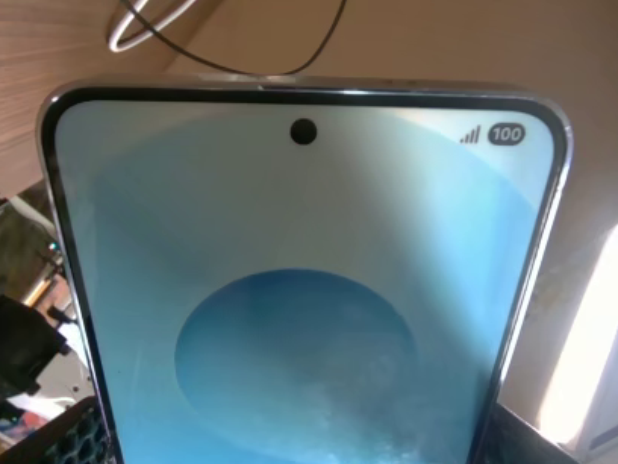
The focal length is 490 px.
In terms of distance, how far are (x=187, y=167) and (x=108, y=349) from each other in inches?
1.35

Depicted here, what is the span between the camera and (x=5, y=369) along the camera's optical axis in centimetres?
43.2

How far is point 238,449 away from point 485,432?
45 millimetres

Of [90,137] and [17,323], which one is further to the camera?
[17,323]

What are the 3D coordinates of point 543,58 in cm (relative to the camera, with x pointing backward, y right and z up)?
(-79.1, 37.0, 27.4)

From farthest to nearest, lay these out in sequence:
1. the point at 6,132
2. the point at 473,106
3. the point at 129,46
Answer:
the point at 129,46 → the point at 6,132 → the point at 473,106

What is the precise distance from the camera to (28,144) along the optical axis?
528 mm

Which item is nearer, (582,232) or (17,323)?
(17,323)

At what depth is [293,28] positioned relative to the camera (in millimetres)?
803

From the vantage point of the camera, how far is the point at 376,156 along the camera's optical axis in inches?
2.64

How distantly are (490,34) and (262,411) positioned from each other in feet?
2.72

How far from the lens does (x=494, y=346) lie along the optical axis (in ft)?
0.26

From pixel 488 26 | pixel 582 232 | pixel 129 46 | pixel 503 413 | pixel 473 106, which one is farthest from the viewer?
pixel 582 232

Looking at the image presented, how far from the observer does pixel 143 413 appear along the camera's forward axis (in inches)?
3.31

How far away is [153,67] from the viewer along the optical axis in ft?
2.50

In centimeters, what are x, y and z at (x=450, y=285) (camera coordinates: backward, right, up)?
(-7.5, 2.2, -0.8)

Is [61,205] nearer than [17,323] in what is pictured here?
Yes

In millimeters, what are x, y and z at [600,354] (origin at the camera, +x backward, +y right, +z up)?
(-1823, 1084, -454)

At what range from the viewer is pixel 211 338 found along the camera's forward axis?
78 mm

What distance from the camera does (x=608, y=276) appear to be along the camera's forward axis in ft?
6.12

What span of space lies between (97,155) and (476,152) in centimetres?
5.1

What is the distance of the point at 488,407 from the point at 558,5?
843 millimetres

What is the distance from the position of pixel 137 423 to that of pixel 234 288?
0.109ft
